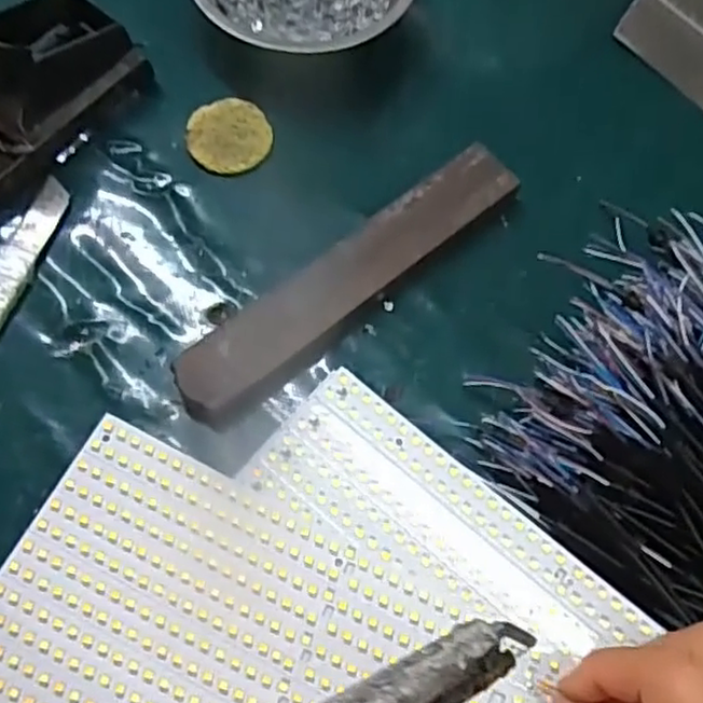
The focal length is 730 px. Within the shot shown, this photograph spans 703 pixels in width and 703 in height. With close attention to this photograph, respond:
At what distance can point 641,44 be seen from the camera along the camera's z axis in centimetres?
43.0

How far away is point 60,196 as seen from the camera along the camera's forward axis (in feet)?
1.269

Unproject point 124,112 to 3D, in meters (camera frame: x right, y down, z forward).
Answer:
(-0.127, -0.133, 0.409)

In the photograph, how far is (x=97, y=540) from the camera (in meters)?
0.288

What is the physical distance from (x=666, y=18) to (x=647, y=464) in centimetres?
26.1

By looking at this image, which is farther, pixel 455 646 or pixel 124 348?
pixel 124 348

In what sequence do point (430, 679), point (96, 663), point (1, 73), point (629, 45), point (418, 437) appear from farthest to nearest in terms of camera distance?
point (629, 45), point (1, 73), point (418, 437), point (96, 663), point (430, 679)

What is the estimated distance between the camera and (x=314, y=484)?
0.303 m

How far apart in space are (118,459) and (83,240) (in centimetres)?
13.5

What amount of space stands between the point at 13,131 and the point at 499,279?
0.264 metres

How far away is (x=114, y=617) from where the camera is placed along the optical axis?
27.9 centimetres

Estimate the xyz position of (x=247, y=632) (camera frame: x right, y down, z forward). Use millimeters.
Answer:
(-40, 107, 279)

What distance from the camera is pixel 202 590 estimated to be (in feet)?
0.931

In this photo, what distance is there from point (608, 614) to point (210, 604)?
156 millimetres

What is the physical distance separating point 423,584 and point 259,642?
0.219 feet

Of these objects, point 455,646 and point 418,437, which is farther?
point 418,437

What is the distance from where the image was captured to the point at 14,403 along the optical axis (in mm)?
347

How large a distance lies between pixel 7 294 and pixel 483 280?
0.239 meters

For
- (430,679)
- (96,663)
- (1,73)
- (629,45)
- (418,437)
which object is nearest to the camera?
(430,679)

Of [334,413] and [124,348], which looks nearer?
[334,413]

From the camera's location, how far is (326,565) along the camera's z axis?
0.951 feet

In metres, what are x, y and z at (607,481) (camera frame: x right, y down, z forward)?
(0.109, 0.056, 0.314)

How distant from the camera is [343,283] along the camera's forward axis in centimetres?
36.1
